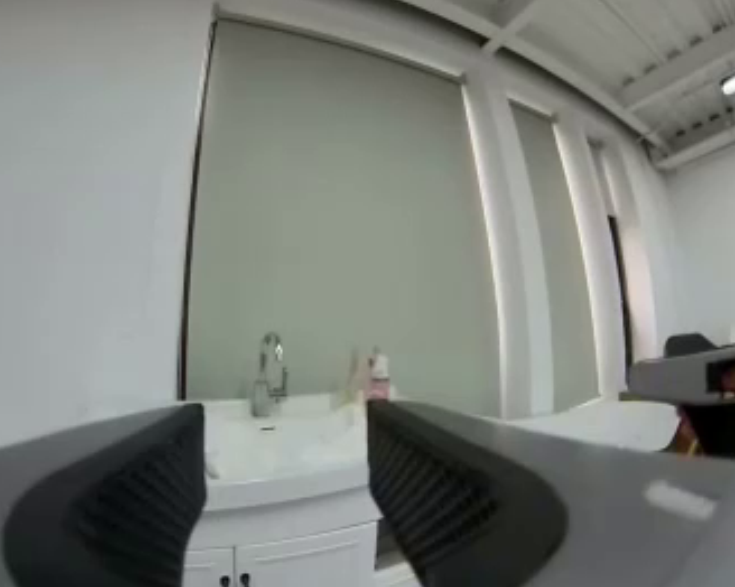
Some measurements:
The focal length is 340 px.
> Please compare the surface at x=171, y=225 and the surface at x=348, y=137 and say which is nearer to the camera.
the surface at x=171, y=225
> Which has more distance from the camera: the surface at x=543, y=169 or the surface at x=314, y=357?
the surface at x=543, y=169
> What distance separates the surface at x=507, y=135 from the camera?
183 centimeters
